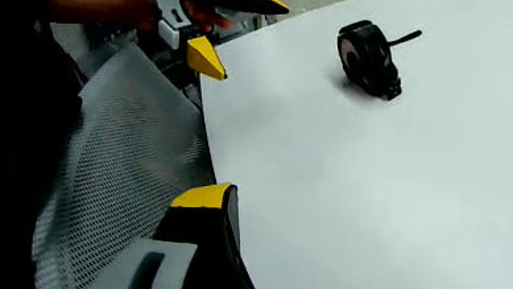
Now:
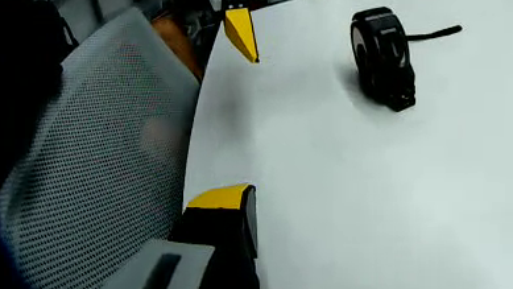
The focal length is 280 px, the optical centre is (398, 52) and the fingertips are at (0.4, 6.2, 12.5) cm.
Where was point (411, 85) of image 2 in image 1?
[396, 78]
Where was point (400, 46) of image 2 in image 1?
[385, 49]
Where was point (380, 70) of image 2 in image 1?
[369, 71]
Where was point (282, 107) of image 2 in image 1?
[288, 112]
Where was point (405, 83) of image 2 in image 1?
[391, 77]
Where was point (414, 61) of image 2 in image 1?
[395, 60]
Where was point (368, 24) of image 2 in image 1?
[356, 34]
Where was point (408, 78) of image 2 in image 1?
[392, 73]
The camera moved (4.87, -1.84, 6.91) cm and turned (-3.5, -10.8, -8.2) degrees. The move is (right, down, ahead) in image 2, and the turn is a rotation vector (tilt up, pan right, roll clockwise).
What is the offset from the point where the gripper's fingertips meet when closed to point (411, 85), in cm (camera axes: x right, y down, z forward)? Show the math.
In image 1: (396, 78)
Lens distortion: small
Without the rotation = (396, 78) rotated by (3.5, 10.8, 8.2) degrees = (447, 64)
Shift in x = 447 - 411 = 36 px
Pixels from centre = 447 - 398 = 49 px
Depth = (focal length × move right - pixels from centre × move ahead) / shift = (280 × 4.87 - 49 × 6.91) / 36 = (1363.6 - 338.59) / 36 = 1025.01 / 36 = 28.5 cm
Right of the camera = (x - centre x) × depth / focal length = (411 - 398) × 28.5 / 280 = 1.3 cm
Down from the camera = (y - centre y) × depth / focal length = (85 - 52) × 28.5 / 280 = 3.4 cm
Offset = (right, down, depth) - fingertips = (1.3, 3.4, 28.5) - (0.4, 6.2, 12.5) = (0.9, -2.8, 16.0) cm
Between the fingers? no
